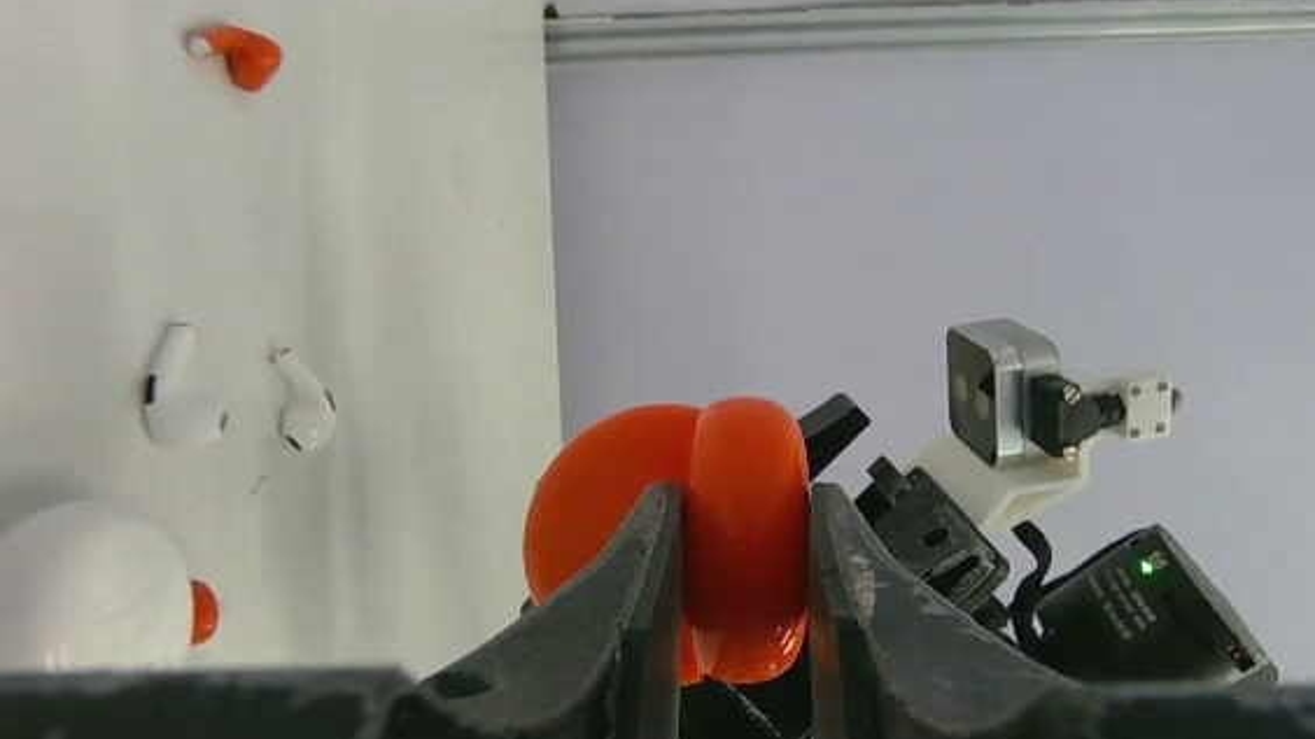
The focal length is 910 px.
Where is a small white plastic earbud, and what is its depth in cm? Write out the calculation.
Position in the image: (178, 418)
Edges: (158, 349), (196, 444)
Size in the image = √((196 - 158)² + (444 - 349)²) = 102 px
Actual size ≈ 2.5 cm
Distance from the camera = focal length · actual size / size in the image = 910 · 2.5 / 102 = 22.3 cm
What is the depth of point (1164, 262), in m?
0.857
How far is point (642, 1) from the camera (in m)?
0.816
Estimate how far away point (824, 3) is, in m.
0.835
